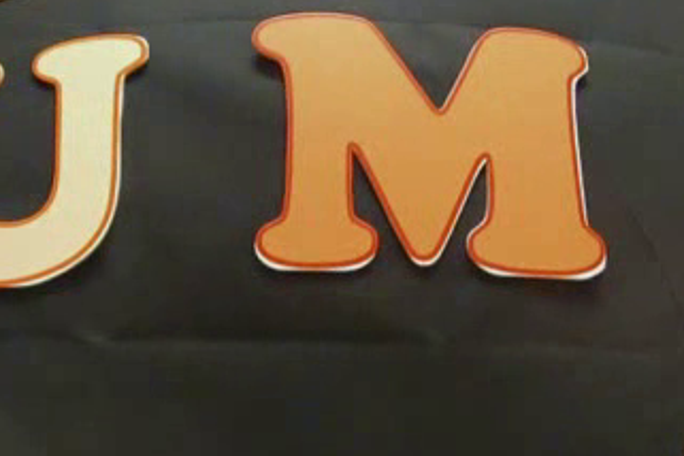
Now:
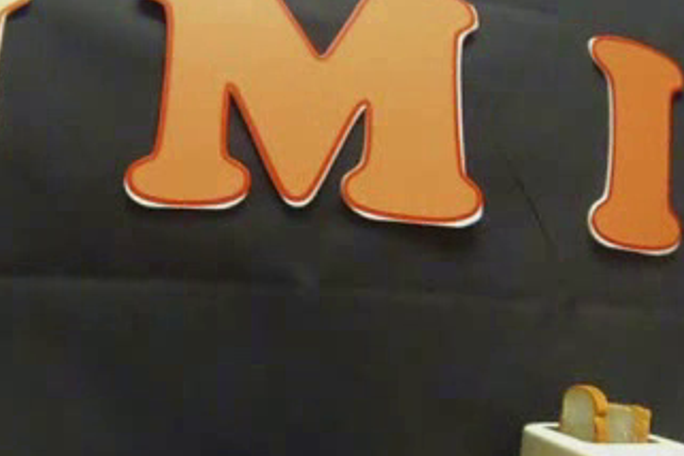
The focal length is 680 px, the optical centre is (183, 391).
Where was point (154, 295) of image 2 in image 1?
[289, 355]
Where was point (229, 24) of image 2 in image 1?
[346, 81]
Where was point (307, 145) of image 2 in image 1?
[432, 203]
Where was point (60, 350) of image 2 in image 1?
[199, 410]
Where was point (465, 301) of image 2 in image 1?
[590, 352]
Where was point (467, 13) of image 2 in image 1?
[578, 57]
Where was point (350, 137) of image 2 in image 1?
[473, 192]
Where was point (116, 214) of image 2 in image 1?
[248, 277]
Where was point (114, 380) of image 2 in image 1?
[251, 439]
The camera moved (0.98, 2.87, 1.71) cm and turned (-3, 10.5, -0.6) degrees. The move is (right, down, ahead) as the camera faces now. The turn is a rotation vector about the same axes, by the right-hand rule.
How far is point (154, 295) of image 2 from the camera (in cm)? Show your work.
In image 1: (289, 355)
Lens distortion: too large to triangulate
Estimated depth: about 61.1 cm
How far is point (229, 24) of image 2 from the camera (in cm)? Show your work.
In image 1: (346, 81)
Lens distortion: too large to triangulate
Estimated depth: about 56.8 cm
